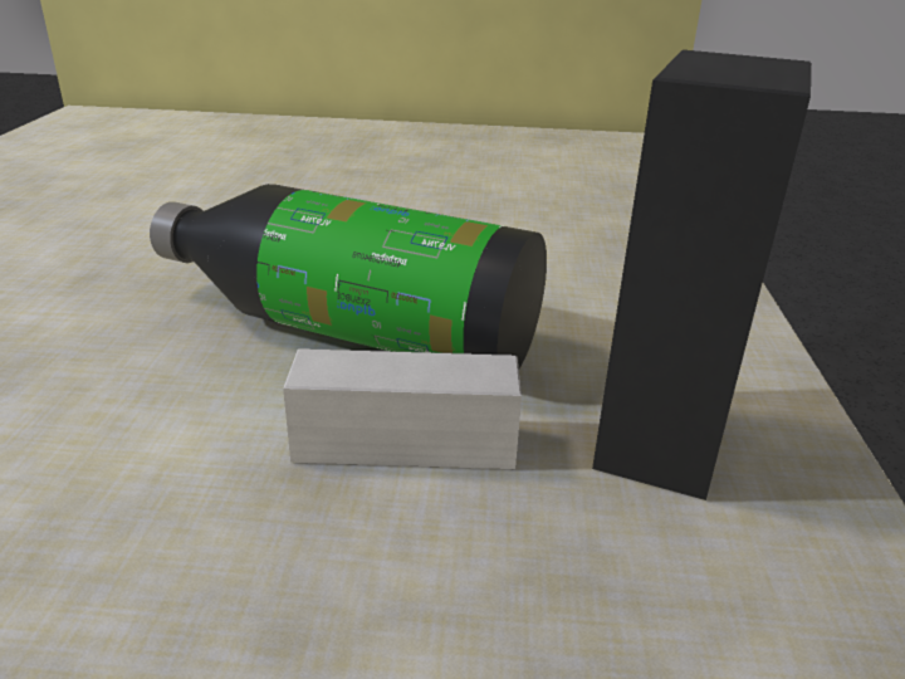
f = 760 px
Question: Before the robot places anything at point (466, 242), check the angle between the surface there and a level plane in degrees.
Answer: 21°.

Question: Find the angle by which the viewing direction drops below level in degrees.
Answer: 30°.

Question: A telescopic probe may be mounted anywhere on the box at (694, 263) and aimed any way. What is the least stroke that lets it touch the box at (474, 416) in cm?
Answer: 2.9 centimeters.

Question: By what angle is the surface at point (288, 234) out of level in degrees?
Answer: 45°.

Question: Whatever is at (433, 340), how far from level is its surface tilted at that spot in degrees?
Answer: 77°.

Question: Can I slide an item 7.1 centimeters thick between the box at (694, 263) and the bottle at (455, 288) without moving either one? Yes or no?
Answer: No.

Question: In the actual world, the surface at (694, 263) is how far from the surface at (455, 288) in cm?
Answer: 10.3 centimeters.

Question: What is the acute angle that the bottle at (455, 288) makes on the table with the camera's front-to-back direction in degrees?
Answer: 68°.

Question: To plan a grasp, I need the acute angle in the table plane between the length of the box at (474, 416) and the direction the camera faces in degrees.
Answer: 90°.

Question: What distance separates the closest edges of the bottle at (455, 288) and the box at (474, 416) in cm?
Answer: 1.3 centimeters.

